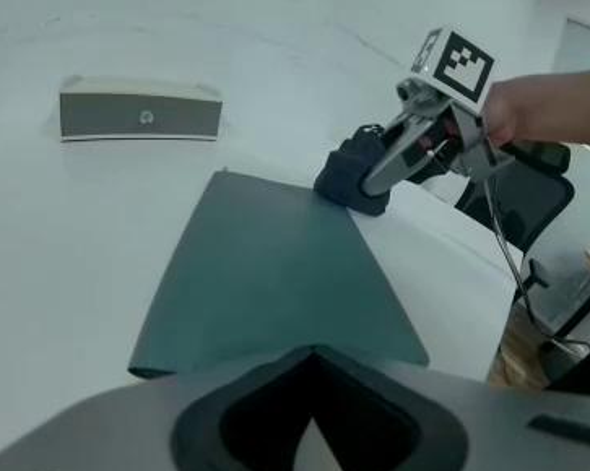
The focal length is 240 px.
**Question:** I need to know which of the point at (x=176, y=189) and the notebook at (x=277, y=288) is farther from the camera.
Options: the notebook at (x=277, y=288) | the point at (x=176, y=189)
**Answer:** the point at (x=176, y=189)

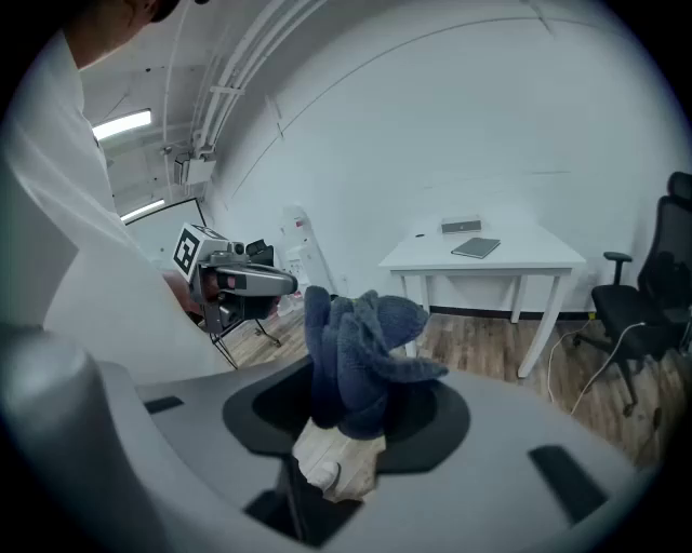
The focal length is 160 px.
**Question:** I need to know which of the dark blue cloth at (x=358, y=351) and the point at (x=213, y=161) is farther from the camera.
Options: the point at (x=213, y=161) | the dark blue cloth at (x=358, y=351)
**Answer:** the point at (x=213, y=161)

